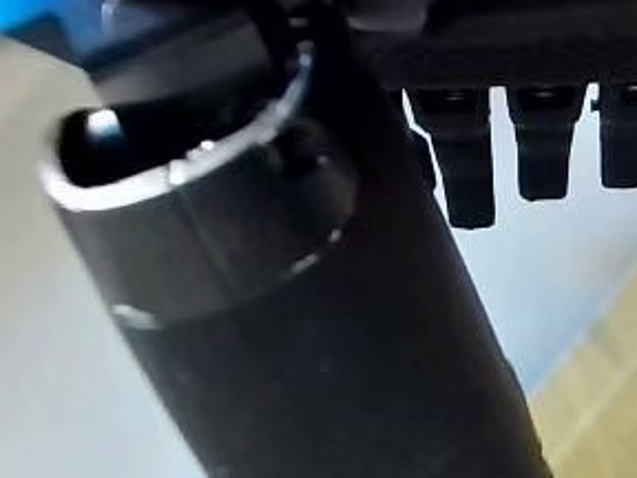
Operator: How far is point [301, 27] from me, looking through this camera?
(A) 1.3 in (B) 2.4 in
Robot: (B)
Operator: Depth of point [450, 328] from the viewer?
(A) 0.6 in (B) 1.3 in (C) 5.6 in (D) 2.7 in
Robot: (D)
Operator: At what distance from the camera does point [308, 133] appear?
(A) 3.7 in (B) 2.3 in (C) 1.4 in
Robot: (B)
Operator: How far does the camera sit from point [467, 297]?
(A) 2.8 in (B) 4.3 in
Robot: (A)
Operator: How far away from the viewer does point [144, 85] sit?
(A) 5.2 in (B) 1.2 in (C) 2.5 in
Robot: (C)
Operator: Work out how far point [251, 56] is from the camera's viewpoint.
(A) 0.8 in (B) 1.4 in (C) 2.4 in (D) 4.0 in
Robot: (C)
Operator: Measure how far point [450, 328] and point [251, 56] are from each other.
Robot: 1.3 in
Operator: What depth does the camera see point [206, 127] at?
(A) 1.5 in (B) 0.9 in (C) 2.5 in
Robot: (C)
